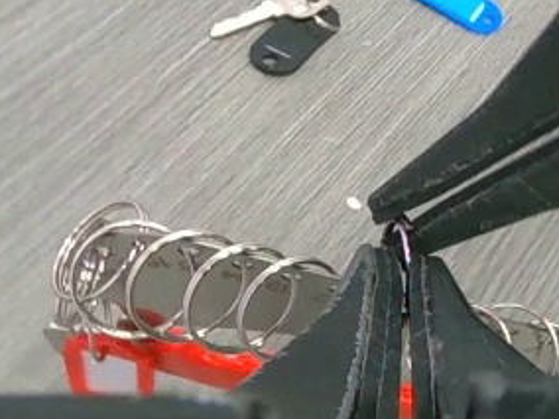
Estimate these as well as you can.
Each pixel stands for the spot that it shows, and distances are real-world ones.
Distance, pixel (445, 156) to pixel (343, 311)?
37 mm
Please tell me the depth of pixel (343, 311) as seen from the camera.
112 mm
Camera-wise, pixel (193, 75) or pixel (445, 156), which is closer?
pixel (445, 156)
